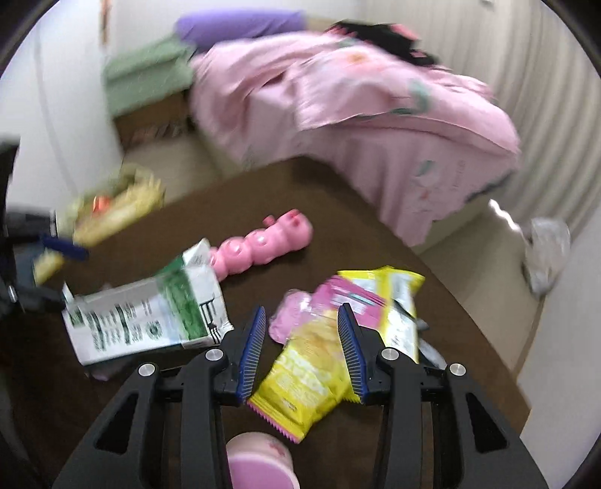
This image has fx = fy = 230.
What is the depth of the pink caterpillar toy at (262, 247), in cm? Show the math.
Real size ≈ 3.3 cm
Edges: (255, 230), (268, 262)
Apparent size = √((268 - 255)² + (262 - 230)²) = 35 px
Distance = focal length · real size / apparent size = 230 · 3.3 / 35 = 21.7 cm
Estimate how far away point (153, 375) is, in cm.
6.0
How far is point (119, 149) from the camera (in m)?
1.269
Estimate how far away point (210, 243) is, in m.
0.229
